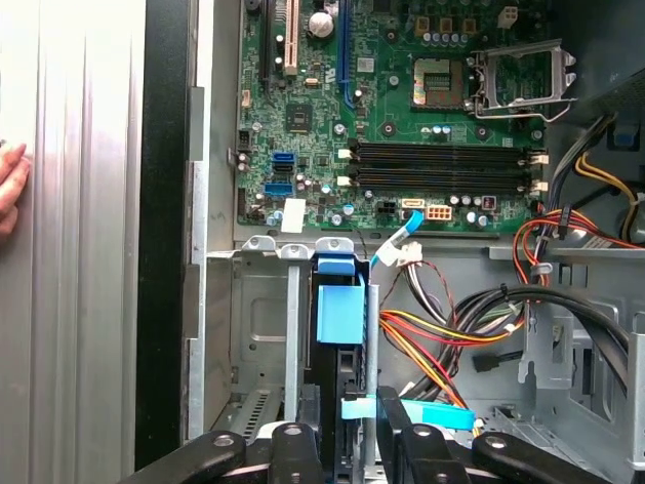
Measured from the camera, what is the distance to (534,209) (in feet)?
1.053

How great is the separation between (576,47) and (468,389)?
0.277 metres

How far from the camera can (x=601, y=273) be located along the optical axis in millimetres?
251

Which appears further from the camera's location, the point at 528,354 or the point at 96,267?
the point at 96,267

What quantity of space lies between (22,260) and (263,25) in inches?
11.18

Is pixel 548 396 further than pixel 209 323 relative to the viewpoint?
Yes

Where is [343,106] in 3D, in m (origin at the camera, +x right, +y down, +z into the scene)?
(0.016, -0.109, 0.325)

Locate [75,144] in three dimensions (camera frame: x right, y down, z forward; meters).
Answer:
(-0.212, -0.084, 0.346)

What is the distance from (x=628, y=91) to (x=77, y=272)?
17.28 inches

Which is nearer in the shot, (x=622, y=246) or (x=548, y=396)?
(x=622, y=246)

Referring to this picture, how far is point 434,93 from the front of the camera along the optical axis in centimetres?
32.3

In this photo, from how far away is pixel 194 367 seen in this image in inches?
6.85

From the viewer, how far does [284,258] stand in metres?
0.183

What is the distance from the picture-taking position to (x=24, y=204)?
346 mm

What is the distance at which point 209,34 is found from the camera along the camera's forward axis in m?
0.177

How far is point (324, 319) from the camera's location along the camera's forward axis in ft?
0.602

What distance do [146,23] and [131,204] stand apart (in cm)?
20.8
